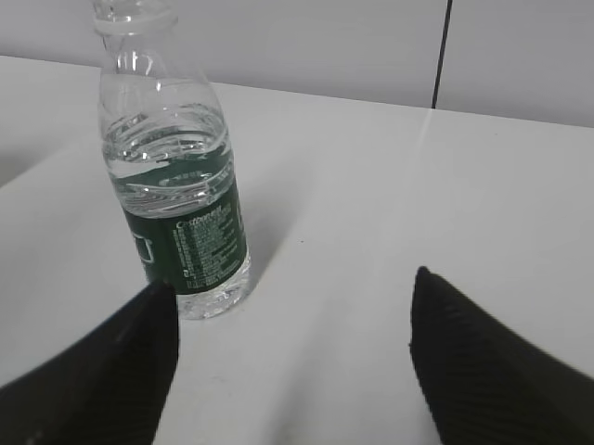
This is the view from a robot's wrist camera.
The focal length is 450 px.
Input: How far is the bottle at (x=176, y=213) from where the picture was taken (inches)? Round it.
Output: 8 in.
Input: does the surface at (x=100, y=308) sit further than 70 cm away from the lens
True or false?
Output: False.
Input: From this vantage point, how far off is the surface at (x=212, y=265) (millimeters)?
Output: 232 mm.
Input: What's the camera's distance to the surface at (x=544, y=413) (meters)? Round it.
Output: 0.06 m.
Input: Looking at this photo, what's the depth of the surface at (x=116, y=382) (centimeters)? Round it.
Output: 8 cm.
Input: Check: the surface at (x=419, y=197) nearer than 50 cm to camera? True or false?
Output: True.
